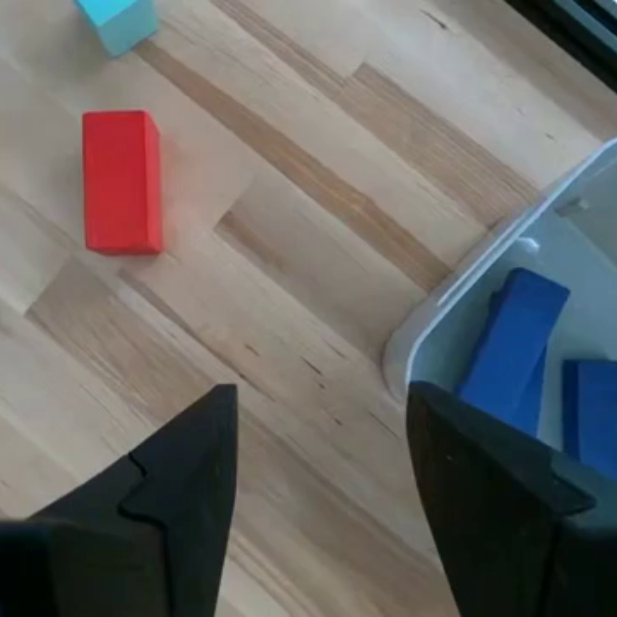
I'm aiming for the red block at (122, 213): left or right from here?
Left.

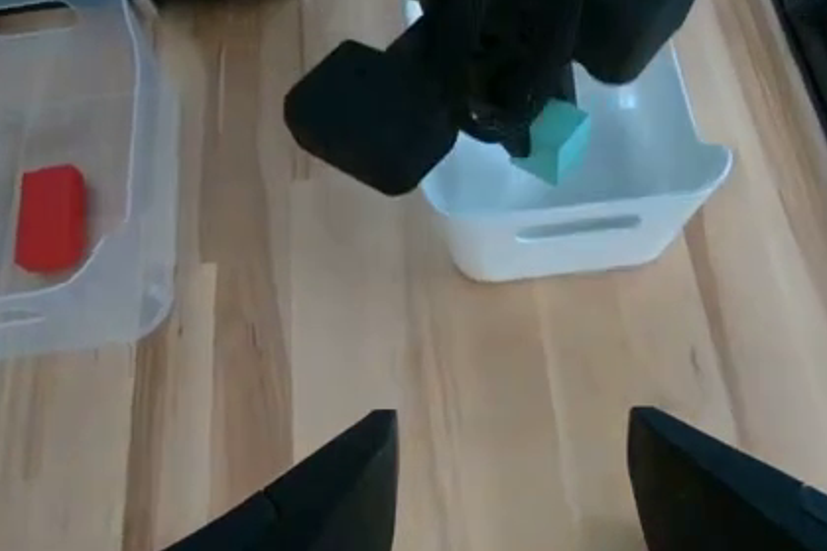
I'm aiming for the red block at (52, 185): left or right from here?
Left.

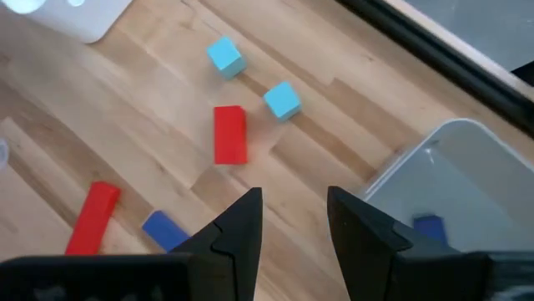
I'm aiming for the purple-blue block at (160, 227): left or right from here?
Left.

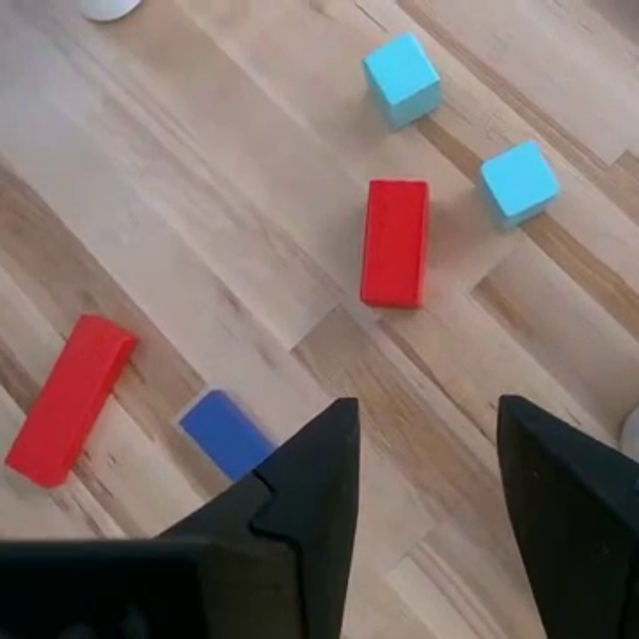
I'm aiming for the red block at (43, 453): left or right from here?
Left.

